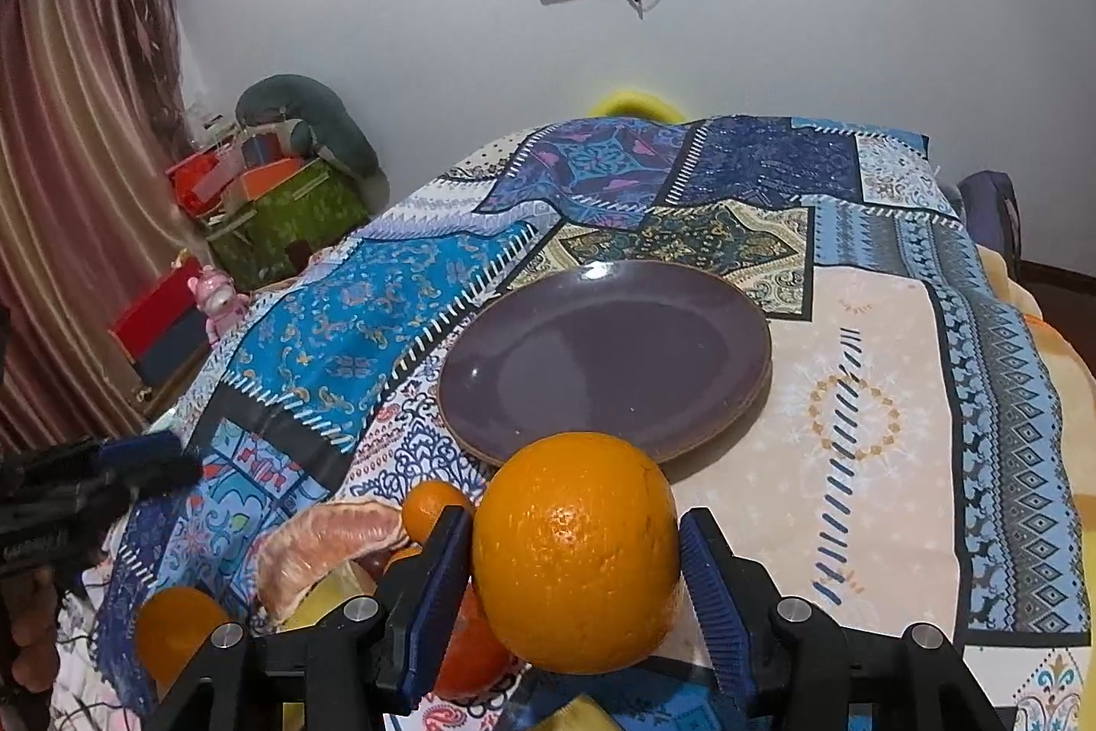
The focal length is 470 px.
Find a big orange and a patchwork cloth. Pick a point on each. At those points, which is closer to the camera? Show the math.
Big orange: pixel (576, 555), depth ≈ 9.8 cm
Patchwork cloth: pixel (877, 386), depth ≈ 22.3 cm
Compare the depths: 9.8 < 22.3
Answer: big orange
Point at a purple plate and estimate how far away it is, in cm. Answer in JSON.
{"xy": [610, 363], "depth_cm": 27.9}
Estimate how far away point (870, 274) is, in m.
0.290
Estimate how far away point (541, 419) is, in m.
0.255
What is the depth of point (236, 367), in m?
0.344
